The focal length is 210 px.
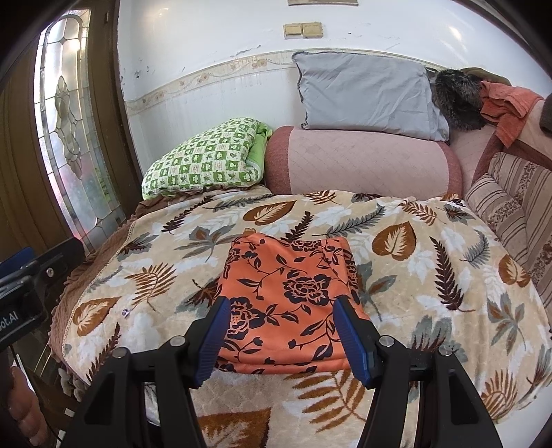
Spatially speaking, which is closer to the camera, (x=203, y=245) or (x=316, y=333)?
(x=316, y=333)

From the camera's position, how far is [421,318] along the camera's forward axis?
0.28 meters

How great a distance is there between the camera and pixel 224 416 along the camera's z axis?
0.663 feet

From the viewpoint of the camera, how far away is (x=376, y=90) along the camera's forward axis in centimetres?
61.1

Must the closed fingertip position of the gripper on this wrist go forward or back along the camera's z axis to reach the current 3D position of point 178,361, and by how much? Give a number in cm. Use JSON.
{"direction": "back", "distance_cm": 6.2}

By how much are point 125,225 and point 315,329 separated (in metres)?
0.71

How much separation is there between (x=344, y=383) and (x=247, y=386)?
0.426ft

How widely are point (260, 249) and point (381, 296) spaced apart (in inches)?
9.73

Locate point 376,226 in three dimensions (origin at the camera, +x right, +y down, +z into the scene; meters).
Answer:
(0.254, -0.042, 0.516)

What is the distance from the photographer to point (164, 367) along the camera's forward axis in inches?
2.41

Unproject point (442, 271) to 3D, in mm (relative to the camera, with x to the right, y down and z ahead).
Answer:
(355, 63, 358)

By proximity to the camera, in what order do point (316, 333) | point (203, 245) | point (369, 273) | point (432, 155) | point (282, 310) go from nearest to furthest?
point (316, 333) → point (282, 310) → point (369, 273) → point (203, 245) → point (432, 155)

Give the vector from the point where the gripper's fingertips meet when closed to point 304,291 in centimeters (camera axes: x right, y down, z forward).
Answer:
(3.8, 3.9, 19.4)

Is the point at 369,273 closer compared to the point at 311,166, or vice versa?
the point at 369,273

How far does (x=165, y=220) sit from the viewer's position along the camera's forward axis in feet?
2.07

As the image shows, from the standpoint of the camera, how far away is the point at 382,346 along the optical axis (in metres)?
0.07

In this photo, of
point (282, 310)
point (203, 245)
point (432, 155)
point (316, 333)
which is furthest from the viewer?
point (432, 155)

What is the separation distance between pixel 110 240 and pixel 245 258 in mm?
547

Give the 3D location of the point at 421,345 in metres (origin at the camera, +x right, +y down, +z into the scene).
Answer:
(0.220, 0.160, 0.245)

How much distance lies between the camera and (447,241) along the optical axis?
0.41 meters

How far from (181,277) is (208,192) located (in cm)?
36.2

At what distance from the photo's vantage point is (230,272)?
13.56 inches

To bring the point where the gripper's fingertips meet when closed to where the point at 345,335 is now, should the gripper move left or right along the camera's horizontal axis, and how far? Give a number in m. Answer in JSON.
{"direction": "right", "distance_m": 0.032}

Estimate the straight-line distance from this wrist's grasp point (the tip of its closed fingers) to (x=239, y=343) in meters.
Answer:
0.16

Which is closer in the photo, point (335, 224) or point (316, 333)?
point (316, 333)

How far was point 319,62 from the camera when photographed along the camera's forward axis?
2.012 feet

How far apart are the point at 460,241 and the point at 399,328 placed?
354 millimetres
